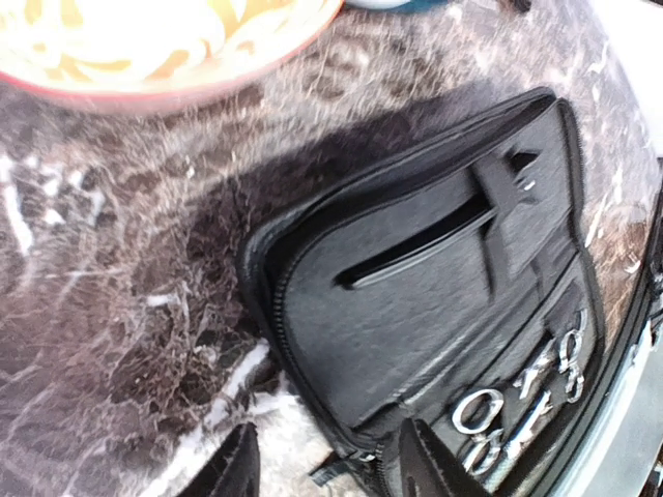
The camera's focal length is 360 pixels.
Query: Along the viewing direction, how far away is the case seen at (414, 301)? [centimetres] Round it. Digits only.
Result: 13
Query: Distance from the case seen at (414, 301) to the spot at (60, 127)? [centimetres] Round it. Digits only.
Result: 15
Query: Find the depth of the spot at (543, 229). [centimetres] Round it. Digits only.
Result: 18
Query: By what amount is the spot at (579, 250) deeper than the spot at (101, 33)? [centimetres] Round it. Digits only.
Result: 12
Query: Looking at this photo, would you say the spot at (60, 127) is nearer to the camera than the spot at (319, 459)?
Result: Yes
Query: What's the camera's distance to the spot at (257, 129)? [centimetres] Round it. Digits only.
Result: 13
